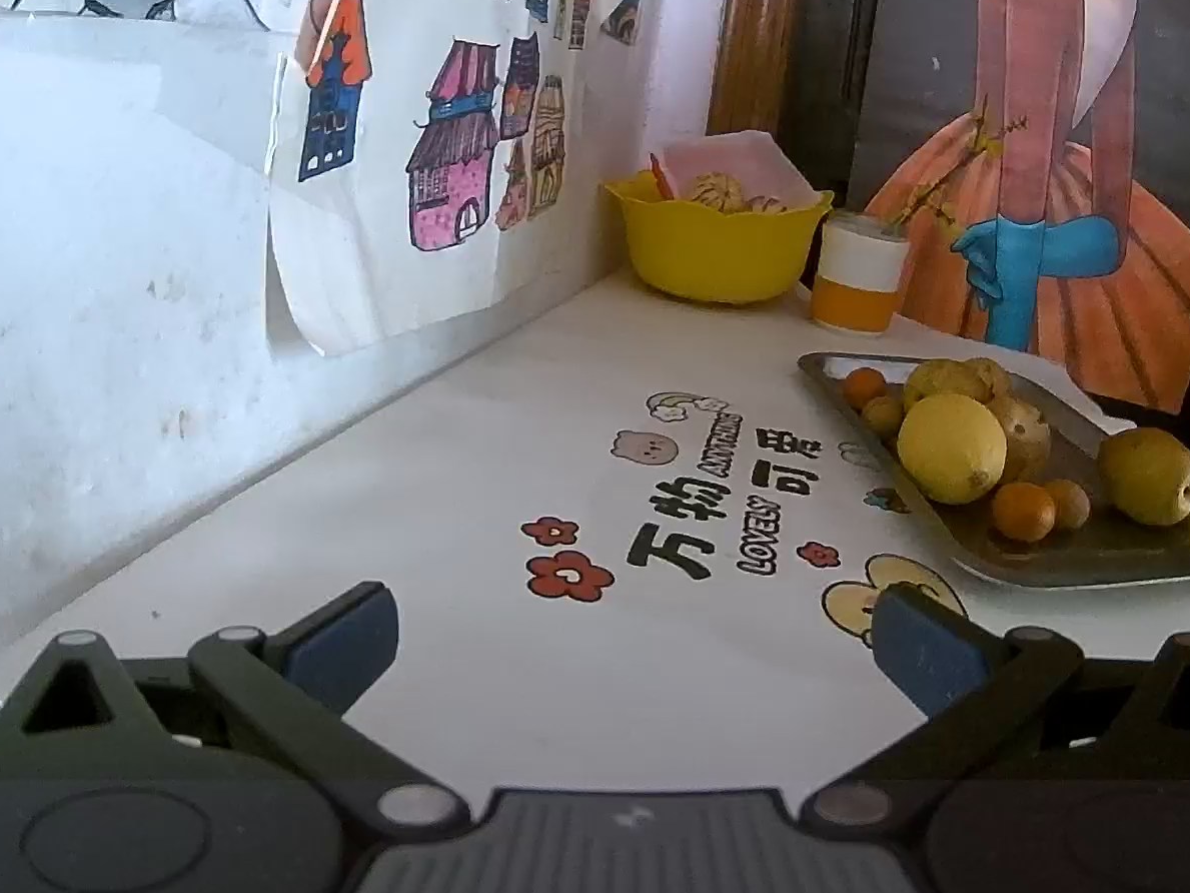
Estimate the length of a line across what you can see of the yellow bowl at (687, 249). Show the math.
Real size ~ 16.3 cm
Edges: (626, 230), (807, 252)
Size in pixels = sqrt((807 - 626)**2 + (252 - 230)**2) = 182 px
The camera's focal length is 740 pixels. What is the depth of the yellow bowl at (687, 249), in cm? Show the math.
Depth = focal length * real size / size in pixels = 740 * 16.3 / 182 = 66.3 cm
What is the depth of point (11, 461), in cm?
15.5
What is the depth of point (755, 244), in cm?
61.6
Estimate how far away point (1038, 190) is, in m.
0.879
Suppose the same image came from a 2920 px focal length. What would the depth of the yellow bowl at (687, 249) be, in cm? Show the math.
Depth = focal length * real size / size in pixels = 2920 * 16.3 / 182 = 261.5 cm
